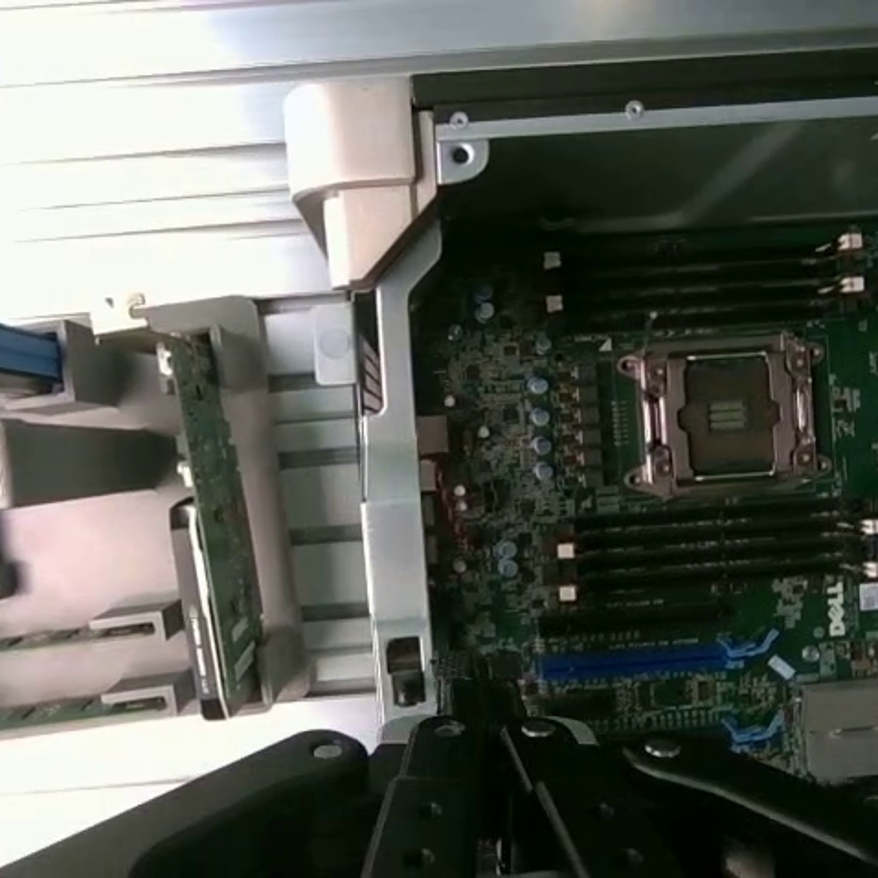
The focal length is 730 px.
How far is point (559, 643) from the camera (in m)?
0.354
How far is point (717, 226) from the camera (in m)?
0.350
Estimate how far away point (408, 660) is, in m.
0.204
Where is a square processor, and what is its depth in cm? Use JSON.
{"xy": [726, 405], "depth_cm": 35.1}
